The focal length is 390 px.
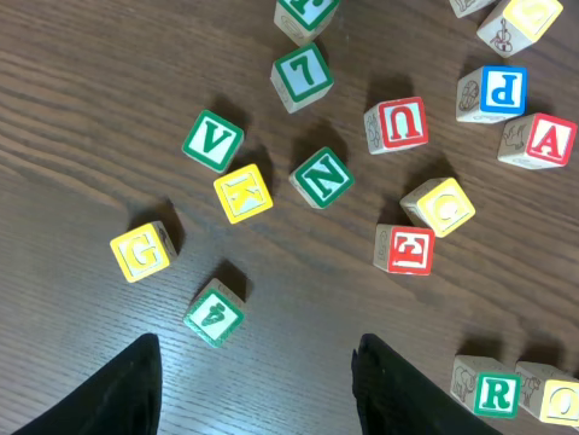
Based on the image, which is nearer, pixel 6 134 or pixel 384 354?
pixel 384 354

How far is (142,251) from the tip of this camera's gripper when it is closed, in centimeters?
17.0

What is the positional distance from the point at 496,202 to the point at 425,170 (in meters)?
0.058

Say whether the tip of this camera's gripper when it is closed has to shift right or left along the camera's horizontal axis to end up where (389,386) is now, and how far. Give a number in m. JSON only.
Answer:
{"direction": "right", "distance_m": 0.028}

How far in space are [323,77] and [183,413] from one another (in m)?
0.254

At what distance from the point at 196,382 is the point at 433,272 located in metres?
0.192

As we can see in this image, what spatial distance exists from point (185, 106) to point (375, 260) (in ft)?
0.570

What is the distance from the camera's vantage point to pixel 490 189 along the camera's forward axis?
29.9 cm

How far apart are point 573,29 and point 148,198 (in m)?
0.330

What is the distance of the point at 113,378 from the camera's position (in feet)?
0.219

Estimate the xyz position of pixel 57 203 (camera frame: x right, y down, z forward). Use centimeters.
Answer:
(-16.5, -1.0, 26.3)

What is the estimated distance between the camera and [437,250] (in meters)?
0.297

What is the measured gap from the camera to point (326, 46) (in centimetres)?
28.1

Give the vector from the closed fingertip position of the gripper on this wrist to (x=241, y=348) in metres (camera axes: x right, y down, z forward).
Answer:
(-0.026, 0.061, 0.188)

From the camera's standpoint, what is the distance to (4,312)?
262 mm

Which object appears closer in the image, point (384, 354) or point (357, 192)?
point (384, 354)

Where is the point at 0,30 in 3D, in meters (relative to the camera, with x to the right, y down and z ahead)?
(-0.201, -0.130, 0.254)

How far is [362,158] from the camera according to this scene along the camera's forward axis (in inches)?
11.32

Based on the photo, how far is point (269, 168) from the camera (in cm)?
28.0

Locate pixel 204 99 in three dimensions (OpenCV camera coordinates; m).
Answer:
(-0.060, -0.083, 0.273)

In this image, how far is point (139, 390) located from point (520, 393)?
12.16 inches

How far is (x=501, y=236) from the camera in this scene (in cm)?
30.2

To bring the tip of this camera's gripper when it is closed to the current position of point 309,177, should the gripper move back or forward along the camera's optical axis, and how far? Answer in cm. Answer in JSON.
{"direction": "forward", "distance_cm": 15.8}

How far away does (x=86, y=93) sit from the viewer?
10.34 inches
